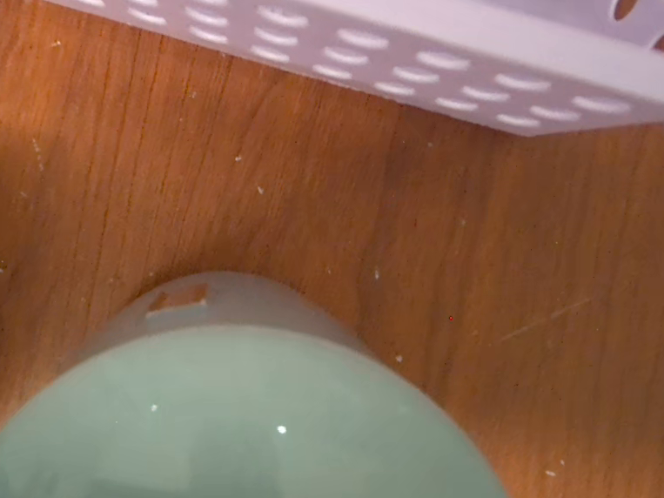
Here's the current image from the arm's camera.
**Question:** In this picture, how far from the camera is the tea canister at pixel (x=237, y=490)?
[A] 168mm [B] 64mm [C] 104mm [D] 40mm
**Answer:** [B] 64mm

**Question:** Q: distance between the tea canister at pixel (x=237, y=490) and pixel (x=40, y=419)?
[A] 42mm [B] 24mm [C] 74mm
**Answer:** [B] 24mm

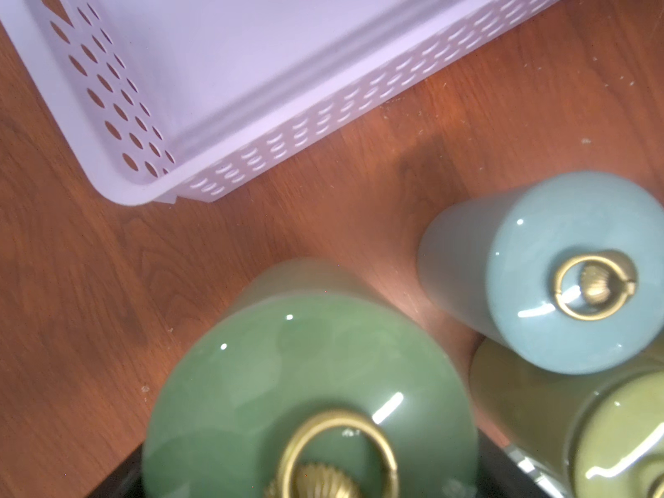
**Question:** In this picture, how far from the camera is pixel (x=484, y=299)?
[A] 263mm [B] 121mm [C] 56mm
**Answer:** [B] 121mm

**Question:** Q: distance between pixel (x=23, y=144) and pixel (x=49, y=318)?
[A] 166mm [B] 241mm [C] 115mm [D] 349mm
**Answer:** [C] 115mm

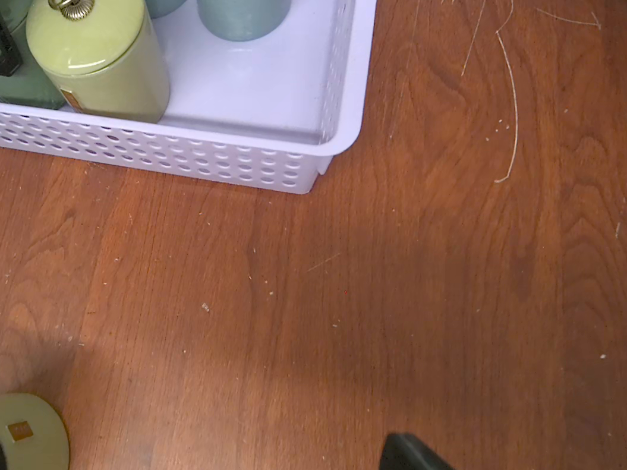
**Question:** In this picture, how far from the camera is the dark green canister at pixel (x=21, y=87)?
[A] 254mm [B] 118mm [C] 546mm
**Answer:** [A] 254mm

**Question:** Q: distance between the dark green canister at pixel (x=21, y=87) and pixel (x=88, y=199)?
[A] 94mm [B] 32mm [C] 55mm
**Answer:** [A] 94mm

